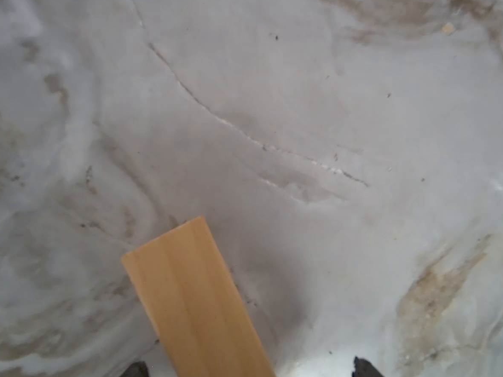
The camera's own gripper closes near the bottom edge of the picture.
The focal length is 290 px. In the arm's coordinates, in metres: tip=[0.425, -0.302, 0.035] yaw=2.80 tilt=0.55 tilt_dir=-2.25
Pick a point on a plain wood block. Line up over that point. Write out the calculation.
Plain wood block: pixel (200, 323)
Where the gripper would land: (251, 375)
Gap right in the picture: about -0.017 m
Gap up in the picture: about 0.017 m
Picture right, in the arm's axes = (cos(yaw), sin(yaw)) = (cos(2.80), sin(2.80)) = (-0.942, 0.335)
Picture up, in the arm's axes = (-sin(yaw), cos(yaw)) = (-0.335, -0.942)
Move = gap right * picture right + gap up * picture up = -0.017 * (-0.942, 0.335) + 0.017 * (-0.335, -0.942) = (0.010, -0.022) m
New position = tip + move = (0.425, -0.302) + (0.010, -0.022) = (0.435, -0.324) m
Distance to move = sqrt(0.010^2 + (-0.022)^2) = 0.024 m
Lined up to begin with (within 0.02 m)? 0.024 >= 0.02, so no
